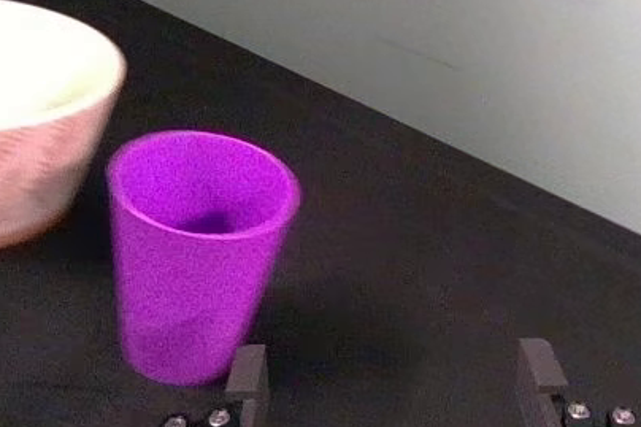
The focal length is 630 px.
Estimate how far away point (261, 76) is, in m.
0.49
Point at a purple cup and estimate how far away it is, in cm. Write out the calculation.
Position in the image: (203, 203)
Edge pixels: (200, 132), (215, 376)
Size in pixels = sqrt((215 - 200)^2 + (376 - 132)^2) = 244 px
Actual size ≈ 9.5 cm
Depth = focal length * actual size / size in pixels = 630 * 9.5 / 244 = 24.5 cm
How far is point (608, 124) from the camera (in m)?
0.71
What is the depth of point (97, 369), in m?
0.24
